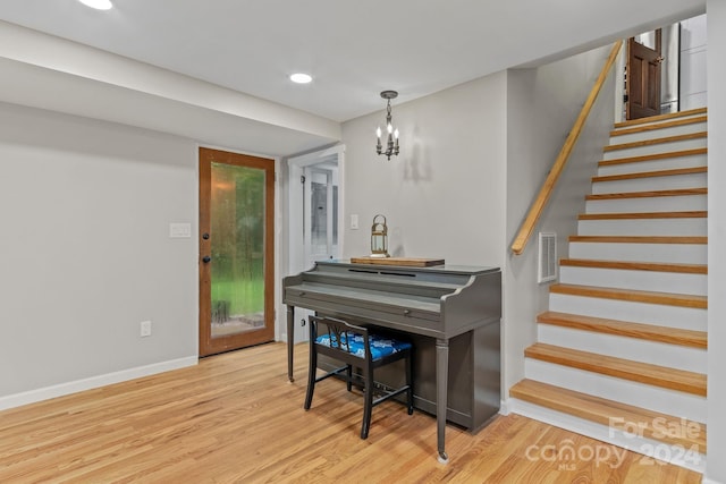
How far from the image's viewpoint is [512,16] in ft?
6.52

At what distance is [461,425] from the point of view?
2398 mm

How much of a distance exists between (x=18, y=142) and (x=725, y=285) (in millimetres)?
4074

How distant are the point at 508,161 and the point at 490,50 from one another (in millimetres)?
664

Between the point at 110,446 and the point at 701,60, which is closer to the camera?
the point at 110,446

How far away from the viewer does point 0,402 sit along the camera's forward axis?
2.66m

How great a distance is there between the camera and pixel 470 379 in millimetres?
2342

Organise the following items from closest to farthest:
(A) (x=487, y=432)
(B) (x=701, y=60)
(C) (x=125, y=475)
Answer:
(C) (x=125, y=475)
(A) (x=487, y=432)
(B) (x=701, y=60)

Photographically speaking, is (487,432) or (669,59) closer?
(487,432)

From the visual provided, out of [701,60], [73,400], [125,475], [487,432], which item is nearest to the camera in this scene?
[125,475]

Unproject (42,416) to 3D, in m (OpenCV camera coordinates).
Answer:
(-2.04, 1.11, 2.59)

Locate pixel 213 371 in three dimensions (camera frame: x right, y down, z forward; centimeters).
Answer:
(-126, 109, 343)

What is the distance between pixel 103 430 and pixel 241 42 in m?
2.38

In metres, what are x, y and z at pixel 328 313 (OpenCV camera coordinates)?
(-0.24, 0.51, 2.88)

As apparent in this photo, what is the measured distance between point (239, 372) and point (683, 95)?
6.09 meters

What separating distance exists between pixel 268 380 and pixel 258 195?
1.86 meters

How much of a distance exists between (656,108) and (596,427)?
4617 mm

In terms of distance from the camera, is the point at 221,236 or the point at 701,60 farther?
the point at 701,60

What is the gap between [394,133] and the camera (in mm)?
3051

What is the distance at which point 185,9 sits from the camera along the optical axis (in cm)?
192

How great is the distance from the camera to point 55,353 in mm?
2889

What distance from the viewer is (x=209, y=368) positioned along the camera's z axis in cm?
349

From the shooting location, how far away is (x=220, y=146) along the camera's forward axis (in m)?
3.81
